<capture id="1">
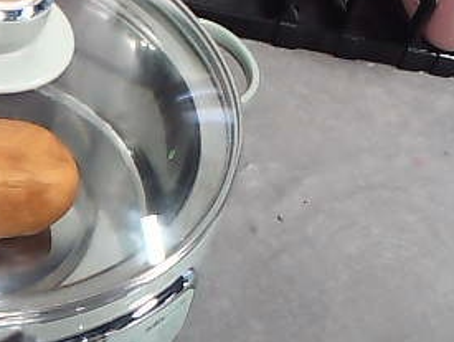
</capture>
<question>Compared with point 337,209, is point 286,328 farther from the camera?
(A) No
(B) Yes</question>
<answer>(A) No</answer>
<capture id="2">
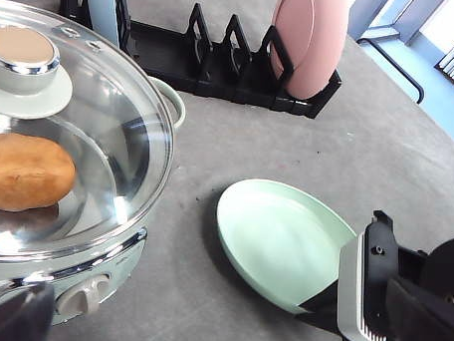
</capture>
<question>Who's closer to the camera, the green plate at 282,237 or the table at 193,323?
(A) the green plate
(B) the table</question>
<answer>(B) the table</answer>
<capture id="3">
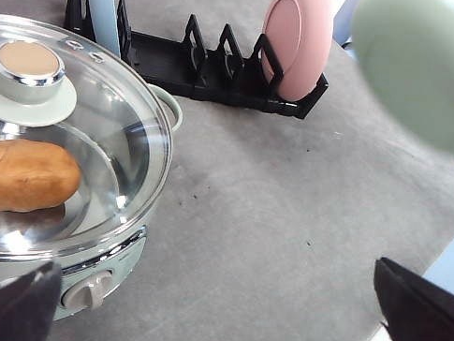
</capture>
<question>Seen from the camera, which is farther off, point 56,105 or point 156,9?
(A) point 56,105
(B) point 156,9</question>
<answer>(B) point 156,9</answer>
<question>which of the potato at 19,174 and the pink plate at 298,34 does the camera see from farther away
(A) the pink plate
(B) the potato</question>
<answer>(A) the pink plate</answer>
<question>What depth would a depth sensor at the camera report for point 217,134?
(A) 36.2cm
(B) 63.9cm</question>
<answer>(B) 63.9cm</answer>
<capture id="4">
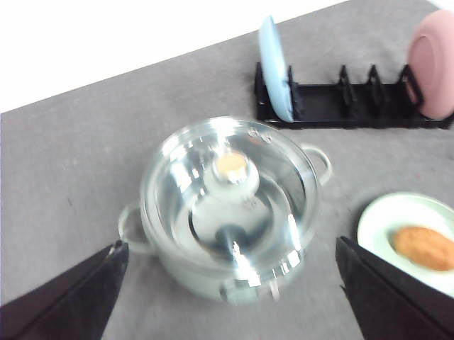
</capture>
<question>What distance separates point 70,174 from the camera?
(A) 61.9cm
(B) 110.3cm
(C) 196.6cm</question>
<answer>(A) 61.9cm</answer>
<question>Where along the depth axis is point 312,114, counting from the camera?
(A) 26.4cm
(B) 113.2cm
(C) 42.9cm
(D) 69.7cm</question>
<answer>(D) 69.7cm</answer>
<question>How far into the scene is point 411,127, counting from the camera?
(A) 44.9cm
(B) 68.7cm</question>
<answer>(B) 68.7cm</answer>
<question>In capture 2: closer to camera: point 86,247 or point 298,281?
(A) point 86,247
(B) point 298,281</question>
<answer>(A) point 86,247</answer>
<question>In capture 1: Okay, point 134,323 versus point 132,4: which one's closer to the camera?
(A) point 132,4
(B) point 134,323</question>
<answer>(B) point 134,323</answer>
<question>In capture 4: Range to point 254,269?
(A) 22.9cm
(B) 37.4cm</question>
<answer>(B) 37.4cm</answer>
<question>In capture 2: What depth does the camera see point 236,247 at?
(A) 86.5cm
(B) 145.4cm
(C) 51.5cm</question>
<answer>(C) 51.5cm</answer>
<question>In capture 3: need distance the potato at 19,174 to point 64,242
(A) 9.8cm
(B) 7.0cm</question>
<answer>(A) 9.8cm</answer>
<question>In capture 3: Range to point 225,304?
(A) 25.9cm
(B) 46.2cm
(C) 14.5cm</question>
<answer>(B) 46.2cm</answer>
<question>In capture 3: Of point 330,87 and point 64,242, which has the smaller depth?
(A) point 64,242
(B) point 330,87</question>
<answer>(A) point 64,242</answer>
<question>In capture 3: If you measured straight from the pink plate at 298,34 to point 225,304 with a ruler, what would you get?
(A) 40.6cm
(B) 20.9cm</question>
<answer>(A) 40.6cm</answer>
